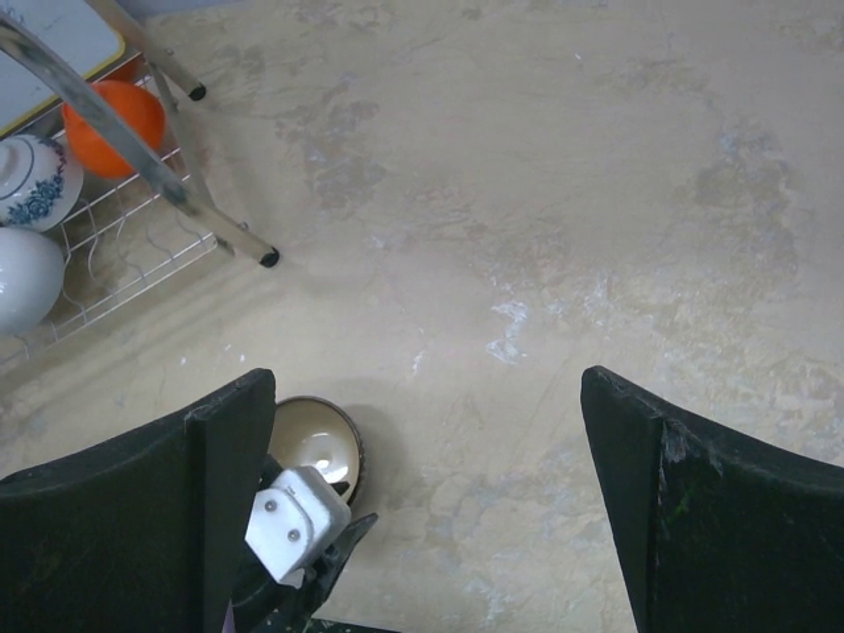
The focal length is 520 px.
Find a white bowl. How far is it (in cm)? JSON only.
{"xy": [40, 170], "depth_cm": 54.9}
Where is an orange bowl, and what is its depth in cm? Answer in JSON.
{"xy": [139, 108], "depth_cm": 55.1}
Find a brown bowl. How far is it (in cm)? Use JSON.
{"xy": [314, 434], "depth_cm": 48.9}
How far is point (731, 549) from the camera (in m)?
0.07
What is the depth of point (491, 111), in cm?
54.0
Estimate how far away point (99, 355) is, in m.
0.58
